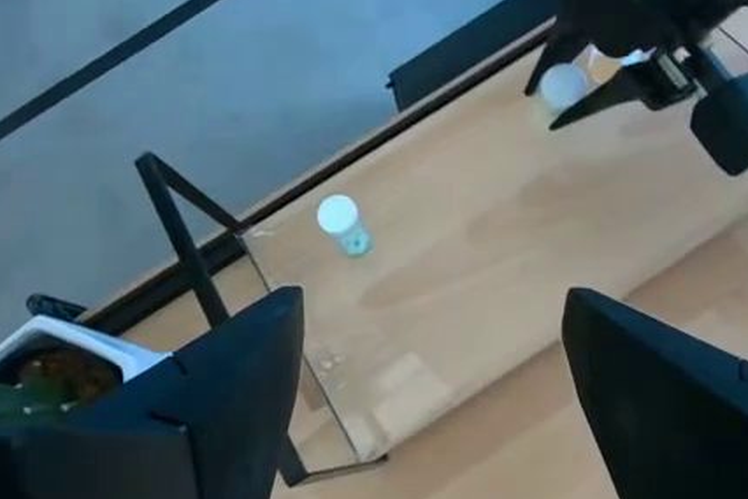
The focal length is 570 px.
Input: how far do I still have to push forward to be even with the white cap seen at 338,215
Report lengths in centimeters. A rough figure will do. Use a full sentence.
Output: The approach depth from the fingertips to the white cap seen at 338,215 is about 26 cm.
Input: Identify whether the white cap seen at 338,215 is left or right of the gripper in the image. Use a full sentence.
Output: Horizontally, the white cap seen at 338,215 is offset from the gripper to the left.
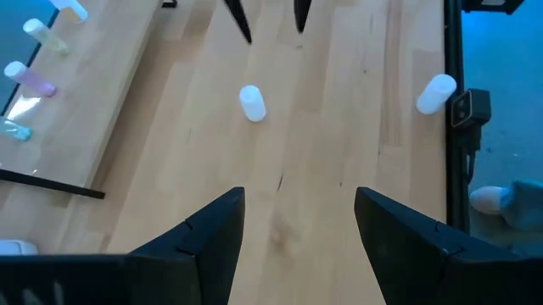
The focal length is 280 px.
Input: how far do I still have to push forward to be even with the white cap seen at 439,89
Report lengths in centimeters. A rough figure will do. Use a full sentence.
Output: The approach depth from the fingertips to the white cap seen at 439,89 is about 29 cm.
Input: Identify whether the white cap seen at 439,89 is left or right of the gripper in the image. Use a full sentence.
Output: Horizontally, the white cap seen at 439,89 is offset from the gripper to the right.
